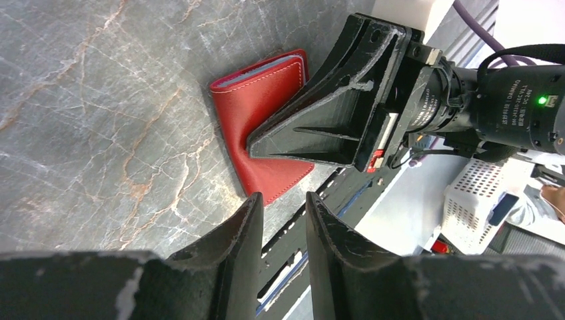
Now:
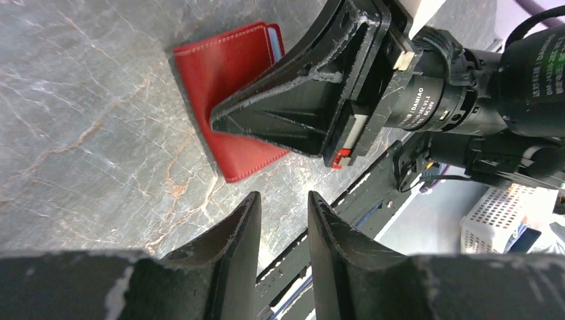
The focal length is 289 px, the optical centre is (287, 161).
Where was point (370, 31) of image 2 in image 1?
moved
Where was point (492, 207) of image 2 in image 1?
[475, 175]
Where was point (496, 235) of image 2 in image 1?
[479, 203]
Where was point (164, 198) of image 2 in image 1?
[122, 201]
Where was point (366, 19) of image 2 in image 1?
moved
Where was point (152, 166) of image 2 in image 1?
[101, 165]
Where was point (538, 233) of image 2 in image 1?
[516, 198]
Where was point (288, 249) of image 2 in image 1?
[275, 239]
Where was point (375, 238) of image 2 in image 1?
[365, 217]
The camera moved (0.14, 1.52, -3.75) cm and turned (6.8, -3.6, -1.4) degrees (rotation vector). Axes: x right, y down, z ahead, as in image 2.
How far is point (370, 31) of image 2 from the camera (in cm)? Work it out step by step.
Match in image 1: it moved, so can't triangulate
Depth by eye ≈ 13.9 cm
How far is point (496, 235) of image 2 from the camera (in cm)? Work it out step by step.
Match in image 1: (479, 203)
Lens distortion: small
Without the rotation = (479, 203) rotated by (-6.8, 3.6, 1.4) degrees = (510, 247)
Disparity in x = 510 − 496 = 14 px
Pixels from centre = 510 − 287 = 223 px
Depth = (focal length × move right − pixels from centre × move ahead) / disparity = (289 × 0.14 − 223 × (-3.75)) / 14 = (40.46 − (-836.25)) / 14 = 876.71 / 14 = 62.6 cm
